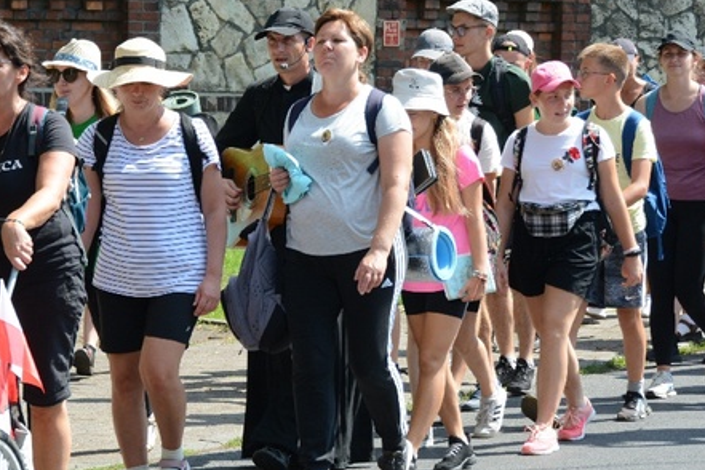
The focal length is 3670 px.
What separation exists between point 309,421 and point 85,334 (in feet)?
26.1

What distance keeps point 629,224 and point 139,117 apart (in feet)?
13.1

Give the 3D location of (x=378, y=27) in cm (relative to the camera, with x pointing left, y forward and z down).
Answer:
(-24, 3513, -198)

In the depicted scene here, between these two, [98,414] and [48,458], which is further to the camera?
[98,414]

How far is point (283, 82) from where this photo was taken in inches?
692

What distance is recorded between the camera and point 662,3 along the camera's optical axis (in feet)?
123

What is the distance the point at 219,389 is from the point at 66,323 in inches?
301

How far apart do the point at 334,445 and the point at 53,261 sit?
10.3ft

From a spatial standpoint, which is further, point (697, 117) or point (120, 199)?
point (697, 117)

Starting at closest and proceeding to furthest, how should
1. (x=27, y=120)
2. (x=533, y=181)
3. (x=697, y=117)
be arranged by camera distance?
(x=27, y=120)
(x=533, y=181)
(x=697, y=117)

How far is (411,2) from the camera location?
116ft

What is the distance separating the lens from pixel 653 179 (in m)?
20.5

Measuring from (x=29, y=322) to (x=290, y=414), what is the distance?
2982mm

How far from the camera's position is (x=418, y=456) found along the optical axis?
708 inches

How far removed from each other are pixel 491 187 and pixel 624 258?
817mm

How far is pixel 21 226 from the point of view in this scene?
12989 mm

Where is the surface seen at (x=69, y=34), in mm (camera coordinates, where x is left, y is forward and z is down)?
(2532, 32849, -1796)

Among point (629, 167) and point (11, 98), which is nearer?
point (11, 98)

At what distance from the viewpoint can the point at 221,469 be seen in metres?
17.5

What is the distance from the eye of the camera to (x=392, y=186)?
48.7ft

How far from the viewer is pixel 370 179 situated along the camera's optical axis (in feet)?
49.9

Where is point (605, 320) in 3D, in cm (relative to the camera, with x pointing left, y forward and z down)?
(-191, 2785, 65)

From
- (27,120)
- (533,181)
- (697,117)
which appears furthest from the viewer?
(697,117)
